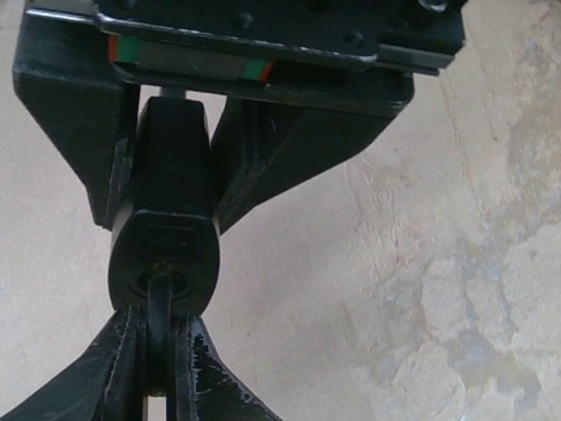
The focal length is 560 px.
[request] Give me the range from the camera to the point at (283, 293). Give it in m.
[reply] 0.289 m
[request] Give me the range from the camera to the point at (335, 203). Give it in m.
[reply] 0.313 m
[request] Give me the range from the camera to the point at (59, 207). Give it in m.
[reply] 0.285 m
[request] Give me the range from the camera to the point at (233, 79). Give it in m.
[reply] 0.108 m
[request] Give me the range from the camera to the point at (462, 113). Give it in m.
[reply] 0.348 m
